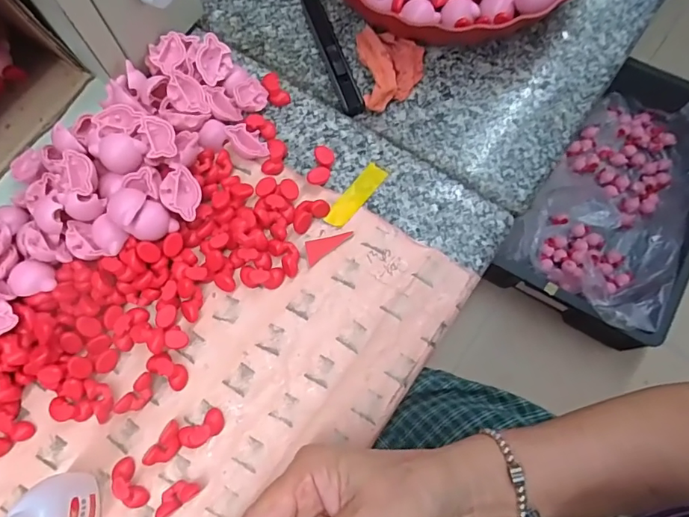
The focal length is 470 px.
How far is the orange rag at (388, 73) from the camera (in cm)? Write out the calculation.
Opposite edges: (369, 26), (369, 111)
Physical size ≈ 7.0 cm
Size in pixels = 111 − 26 = 85 px
Depth = focal length × physical size ÷ size in pixels = 470 × 7.0 ÷ 85 = 38.7 cm
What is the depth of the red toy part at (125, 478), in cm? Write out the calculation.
Opposite edges: (118, 460), (140, 507)
Physical size ≈ 3.3 cm
Size in pixels = √((140 − 118)² + (507 − 460)²) = 52 px
Depth = focal length × physical size ÷ size in pixels = 470 × 3.3 ÷ 52 = 29.8 cm
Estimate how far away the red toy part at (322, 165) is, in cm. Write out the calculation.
Opposite edges: (327, 146), (316, 185)
Physical size ≈ 3.2 cm
Size in pixels = √((327 − 316)² + (185 − 146)²) = 41 px
Depth = focal length × physical size ÷ size in pixels = 470 × 3.2 ÷ 41 = 36.7 cm
